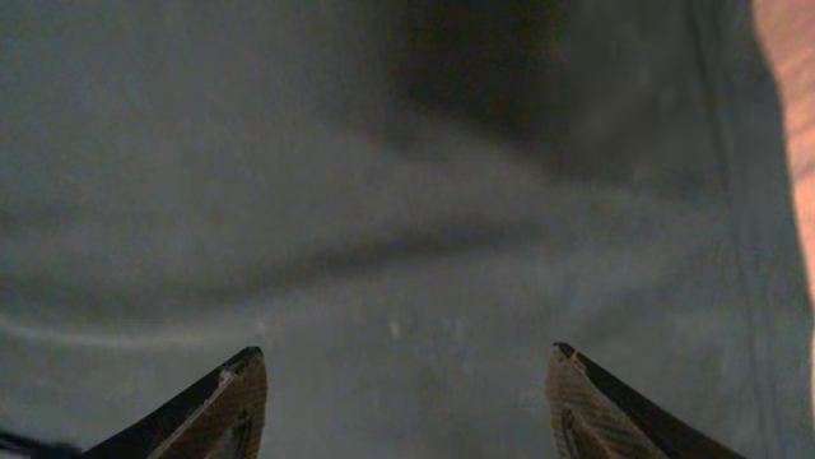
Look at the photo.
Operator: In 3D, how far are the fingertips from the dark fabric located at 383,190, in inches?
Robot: About 4 inches straight-line.
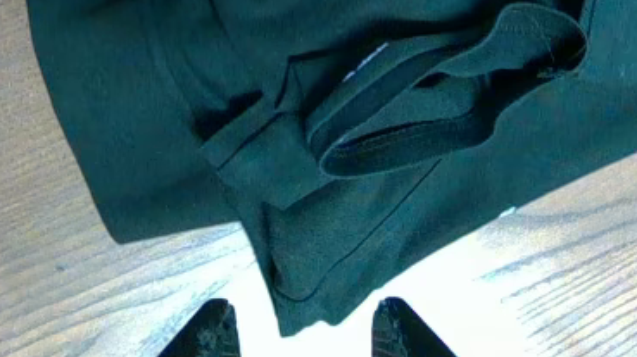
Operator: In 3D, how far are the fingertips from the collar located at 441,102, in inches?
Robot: About 8 inches straight-line.
